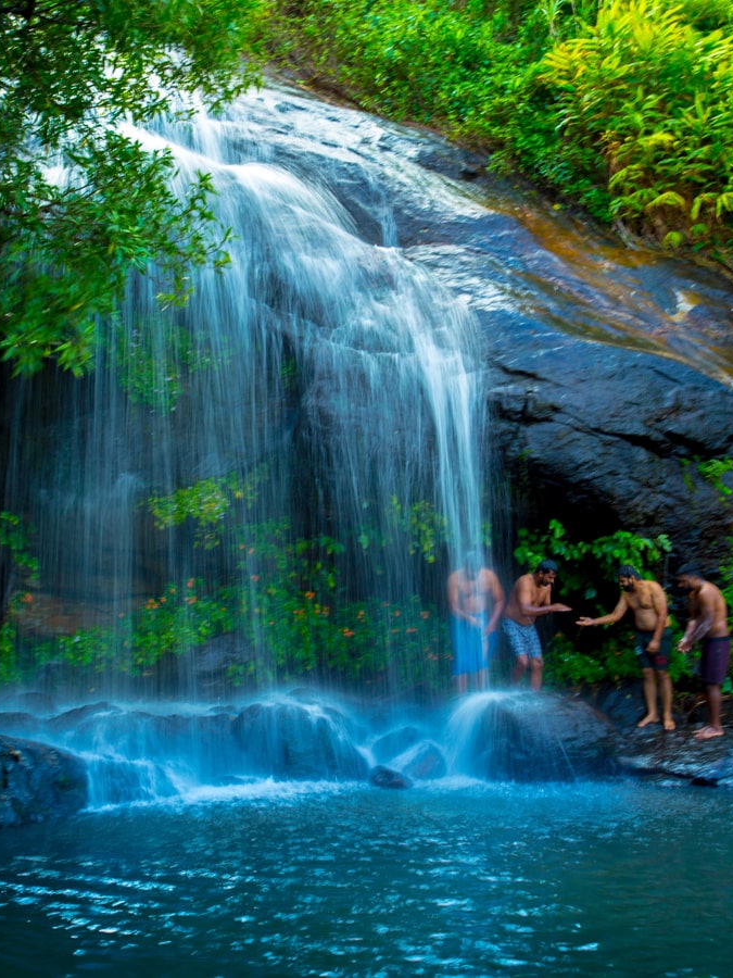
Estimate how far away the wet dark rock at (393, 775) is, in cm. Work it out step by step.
Edge pixels: (370, 771), (410, 786)
Real size ≈ 35.8 cm
Size in pixels = √((410 − 370)² + (786 − 771)²) = 43 px
Focal length ≈ 960 px
Depth = focal length × real size ÷ size in pixels = 960 × 35.8 ÷ 43 = 799.3 cm
